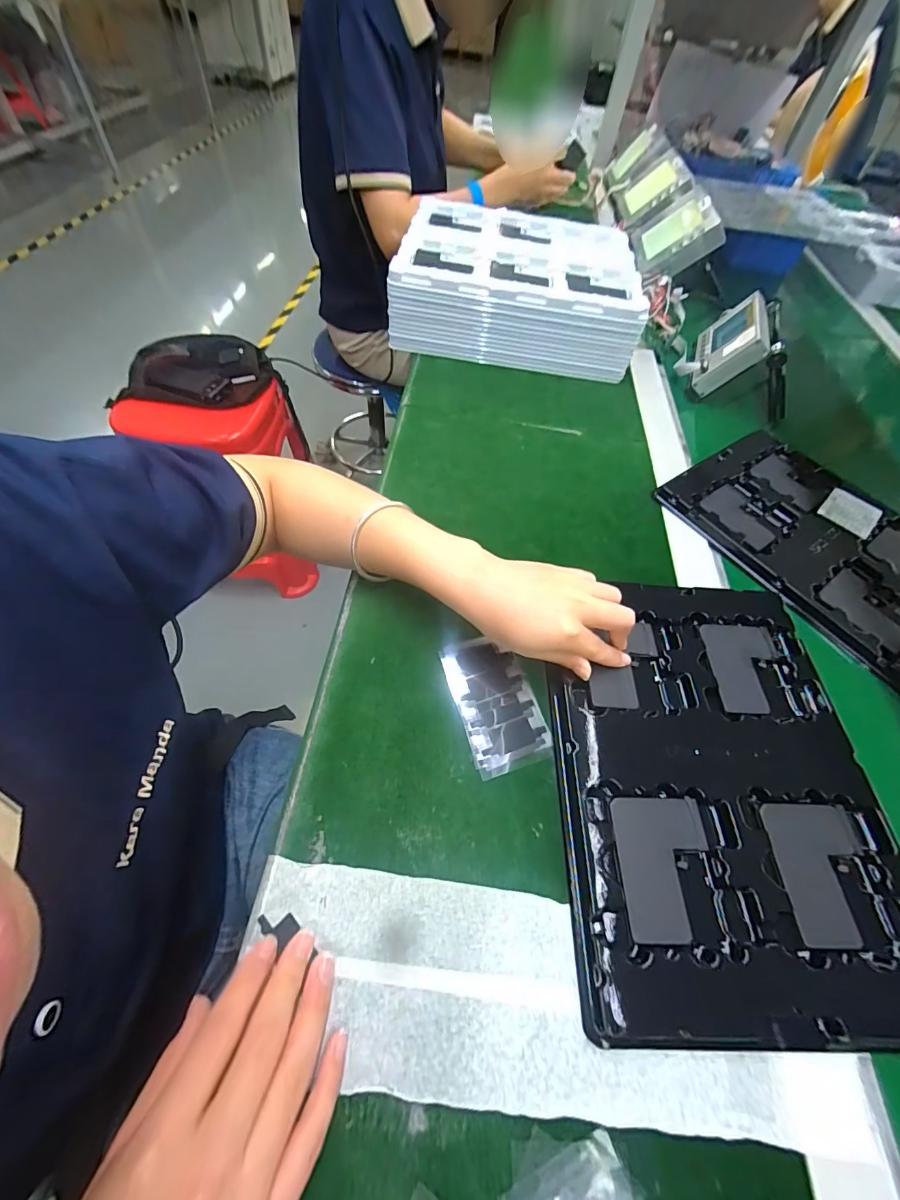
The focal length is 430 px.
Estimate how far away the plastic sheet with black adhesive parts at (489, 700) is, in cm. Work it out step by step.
Edge pixels: (474, 639), (517, 768)
Real span ≈ 10.3 cm
Span in the image = sqrt((517 - 474)^2 + (768 - 639)^2) = 136 px
Depth = focal length * real span / span in the image = 430 * 10.3 / 136 = 32.6 cm
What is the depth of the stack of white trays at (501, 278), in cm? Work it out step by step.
Edge pixels: (388, 268), (648, 312)
Real span ≈ 39.3 cm
Span in the image = sqrt((648 - 388)^2 + (312 - 268)^2) = 264 px
Depth = focal length * real span / span in the image = 430 * 39.3 / 264 = 64.0 cm
